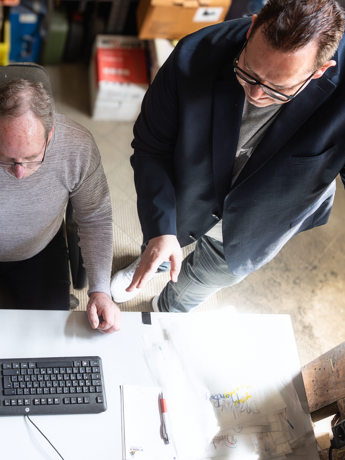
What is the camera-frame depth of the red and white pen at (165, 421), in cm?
136.4
